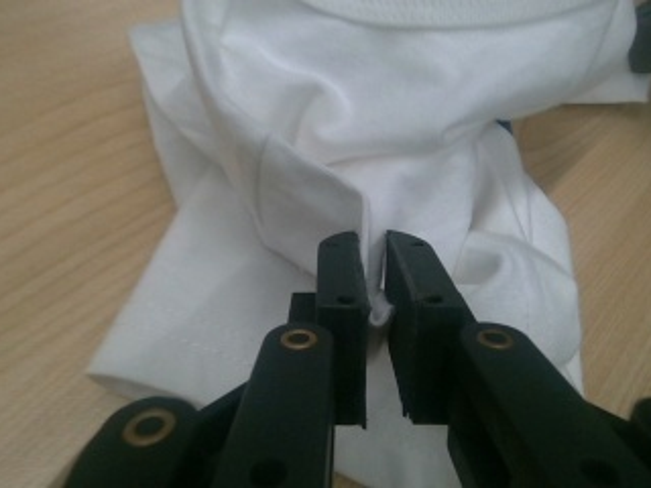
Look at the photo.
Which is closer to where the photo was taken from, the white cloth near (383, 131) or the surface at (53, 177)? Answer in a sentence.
The white cloth near (383, 131) is closest.
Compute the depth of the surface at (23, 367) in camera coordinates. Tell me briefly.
Roughly 11.8 cm from the viewpoint.
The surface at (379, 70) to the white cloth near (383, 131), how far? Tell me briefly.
roughly 2.2 cm
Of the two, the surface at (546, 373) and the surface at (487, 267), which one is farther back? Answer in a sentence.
The surface at (487, 267) sits farther back.
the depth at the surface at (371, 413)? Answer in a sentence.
The camera is 10.3 cm from the surface at (371, 413).
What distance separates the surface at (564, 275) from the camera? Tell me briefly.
Looks like 12.1 cm.
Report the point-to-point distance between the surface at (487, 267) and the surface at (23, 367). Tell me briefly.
approx 12.6 cm
